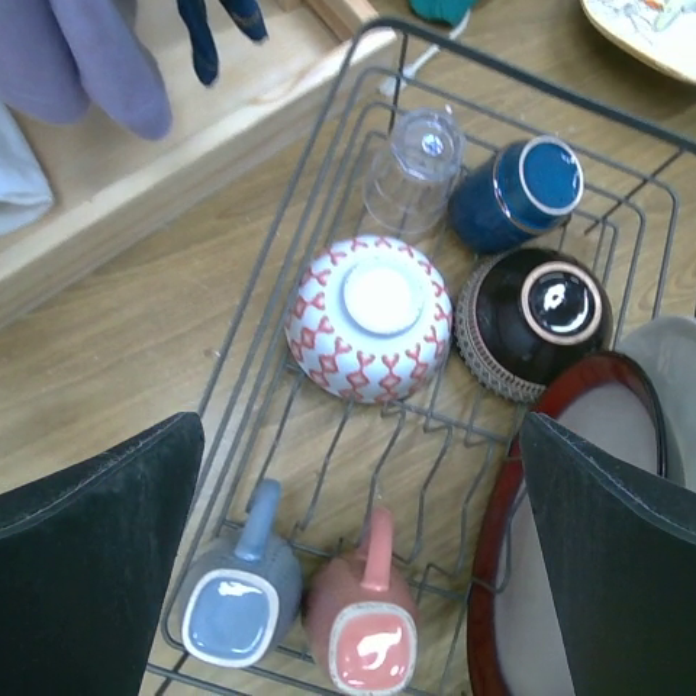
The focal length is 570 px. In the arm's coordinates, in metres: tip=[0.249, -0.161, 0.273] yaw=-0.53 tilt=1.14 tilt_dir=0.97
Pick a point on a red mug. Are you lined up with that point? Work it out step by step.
Red mug: at (358, 615)
Going straight down, the gripper lands at: (316, 475)
Gap right in the picture: about 0.018 m
Gap up in the picture: about -0.072 m
Picture right, in the arm's axes = (cos(yaw), sin(yaw)) = (cos(-0.53), sin(-0.53)) = (0.863, -0.506)
Picture up, in the arm's axes = (-sin(yaw), cos(yaw)) = (0.506, 0.863)
Move = gap right * picture right + gap up * picture up = 0.018 * (0.863, -0.506) + (-0.072) * (0.506, 0.863) = (-0.021, -0.071) m
Target = tip + move = (0.249, -0.161) + (-0.021, -0.071) = (0.228, -0.232) m
Length of the move = sqrt((-0.021)^2 + (-0.071)^2) = 0.074 m
Lined up (within 0.02 m)? 0.074 >= 0.02, so no
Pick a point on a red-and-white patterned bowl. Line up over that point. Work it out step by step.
Red-and-white patterned bowl: at (369, 322)
Going straight down, the gripper lands at: (316, 475)
Gap right in the picture: about 0.025 m
Gap up in the picture: about 0.086 m
Picture right, in the arm's axes = (cos(yaw), sin(yaw)) = (cos(-0.53), sin(-0.53)) = (0.863, -0.506)
Picture up, in the arm's axes = (-sin(yaw), cos(yaw)) = (0.506, 0.863)
Move = gap right * picture right + gap up * picture up = 0.025 * (0.863, -0.506) + 0.086 * (0.506, 0.863) = (0.065, 0.062) m
Target = tip + move = (0.249, -0.161) + (0.065, 0.062) = (0.314, -0.099) m
Length of the move = sqrt(0.065^2 + 0.062^2) = 0.090 m
Lined up before the move (within 0.02 m)? 0.090 >= 0.02, so no
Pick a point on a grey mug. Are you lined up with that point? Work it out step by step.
Grey mug: at (242, 587)
Going straight down, the gripper lands at: (316, 475)
Gap right in the picture: about -0.038 m
Gap up in the picture: about -0.058 m
Picture right, in the arm's axes = (cos(yaw), sin(yaw)) = (cos(-0.53), sin(-0.53)) = (0.863, -0.506)
Picture up, in the arm's axes = (-sin(yaw), cos(yaw)) = (0.506, 0.863)
Move = gap right * picture right + gap up * picture up = -0.038 * (0.863, -0.506) + (-0.058) * (0.506, 0.863) = (-0.062, -0.031) m
Target = tip + move = (0.249, -0.161) + (-0.062, -0.031) = (0.187, -0.192) m
Length of the move = sqrt((-0.062)^2 + (-0.031)^2) = 0.069 m
Lined up (within 0.02 m)? 0.069 >= 0.02, so no
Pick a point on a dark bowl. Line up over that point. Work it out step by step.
Dark bowl: at (532, 308)
Going straight down, the gripper lands at: (316, 475)
Gap right in the picture: about 0.127 m
Gap up in the picture: about 0.100 m
Picture right, in the arm's axes = (cos(yaw), sin(yaw)) = (cos(-0.53), sin(-0.53)) = (0.863, -0.506)
Picture up, in the arm's axes = (-sin(yaw), cos(yaw)) = (0.506, 0.863)
Move = gap right * picture right + gap up * picture up = 0.127 * (0.863, -0.506) + 0.100 * (0.506, 0.863) = (0.160, 0.022) m
Target = tip + move = (0.249, -0.161) + (0.160, 0.022) = (0.409, -0.139) m
Length of the move = sqrt(0.160^2 + 0.022^2) = 0.162 m
Lined up before the move (within 0.02 m)? 0.162 >= 0.02, so no
